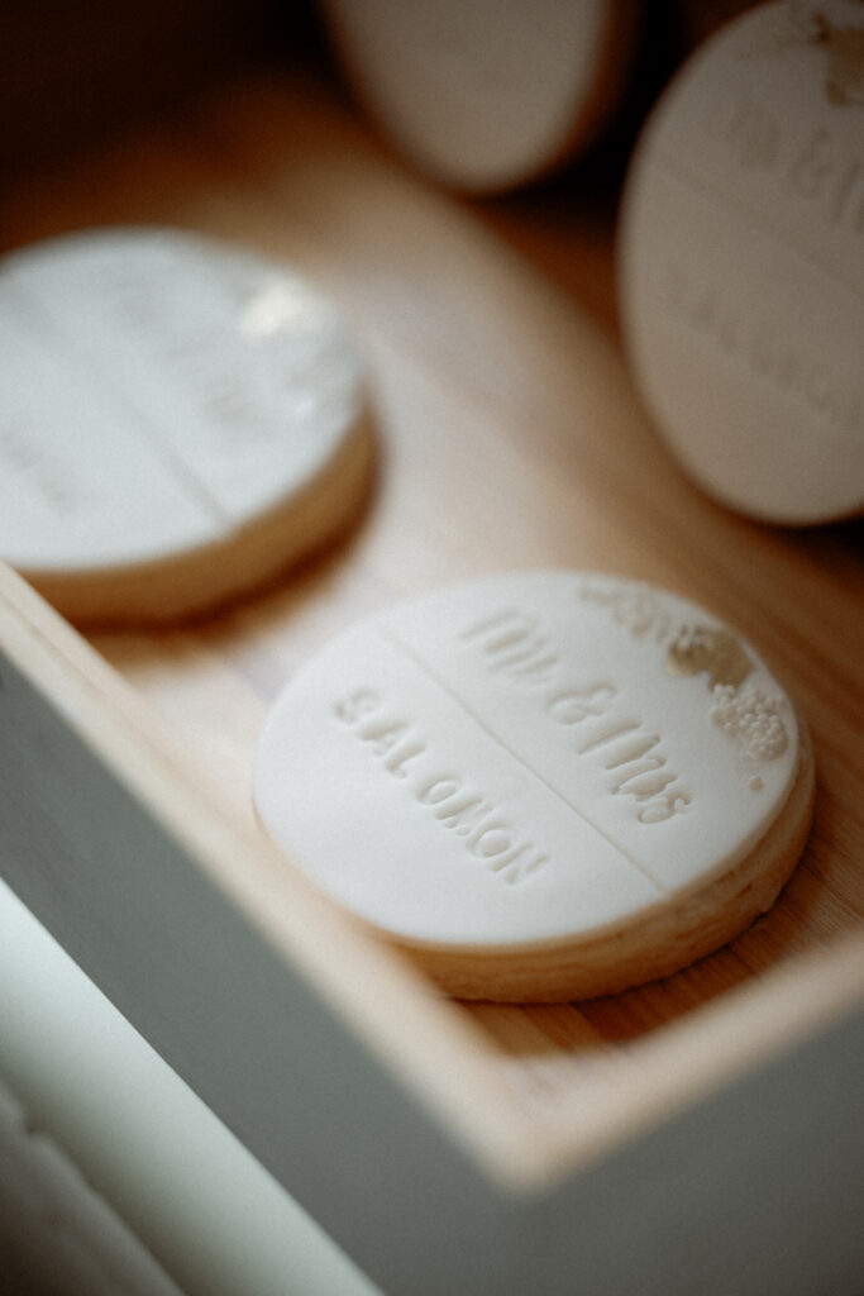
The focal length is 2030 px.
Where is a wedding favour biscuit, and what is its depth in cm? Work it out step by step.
Location: (542, 781)
Endpoints: (258, 766), (810, 797)
Size in the image = √((810 − 258)² + (797 − 766)²) = 553 px
Actual size ≈ 6.4 cm
Distance = focal length × actual size / size in the image = 2030 × 6.4 / 553 = 23.5 cm
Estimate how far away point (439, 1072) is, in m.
0.177
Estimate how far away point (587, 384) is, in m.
0.303
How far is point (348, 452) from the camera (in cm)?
28.2
